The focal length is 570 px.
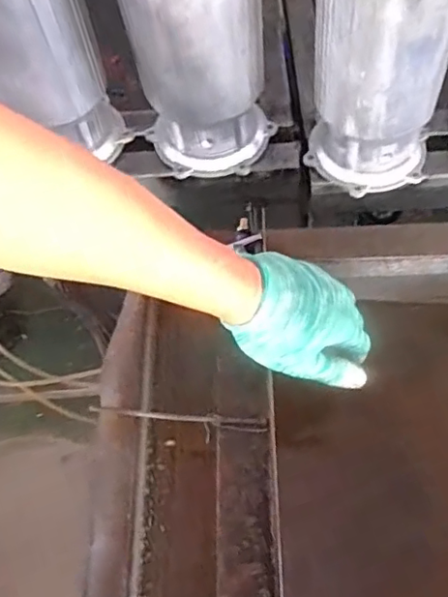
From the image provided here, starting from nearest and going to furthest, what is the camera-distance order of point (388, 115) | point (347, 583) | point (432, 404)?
point (388, 115) < point (347, 583) < point (432, 404)

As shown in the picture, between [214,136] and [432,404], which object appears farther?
[432,404]

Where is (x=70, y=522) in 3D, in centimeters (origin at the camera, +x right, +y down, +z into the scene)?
(-34.1, 52.0, 131.6)

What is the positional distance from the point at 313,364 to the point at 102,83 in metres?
0.372

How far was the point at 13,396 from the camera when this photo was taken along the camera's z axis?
48.70 inches

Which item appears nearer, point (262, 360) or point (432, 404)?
point (262, 360)

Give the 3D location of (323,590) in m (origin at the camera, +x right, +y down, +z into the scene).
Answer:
(0.111, 0.323, 0.593)

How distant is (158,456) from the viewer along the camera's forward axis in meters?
0.537

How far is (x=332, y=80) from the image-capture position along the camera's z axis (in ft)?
1.753

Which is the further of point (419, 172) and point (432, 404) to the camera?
point (432, 404)

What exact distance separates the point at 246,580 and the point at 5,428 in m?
1.124

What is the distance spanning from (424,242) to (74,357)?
110.1 cm

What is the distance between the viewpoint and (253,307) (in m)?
0.450

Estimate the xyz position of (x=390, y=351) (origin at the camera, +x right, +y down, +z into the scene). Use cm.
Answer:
(22.2, 7.3, 72.8)

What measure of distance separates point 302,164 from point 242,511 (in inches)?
14.82

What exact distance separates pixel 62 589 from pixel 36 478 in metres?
0.256

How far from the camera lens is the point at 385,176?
1.997 feet

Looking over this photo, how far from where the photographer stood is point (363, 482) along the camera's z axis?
0.670 meters

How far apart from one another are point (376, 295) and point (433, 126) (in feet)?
0.706

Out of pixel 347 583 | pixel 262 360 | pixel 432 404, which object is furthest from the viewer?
pixel 432 404

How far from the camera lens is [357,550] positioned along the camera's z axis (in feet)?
2.031

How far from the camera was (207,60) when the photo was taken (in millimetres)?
527

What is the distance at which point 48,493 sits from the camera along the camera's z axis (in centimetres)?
134.5
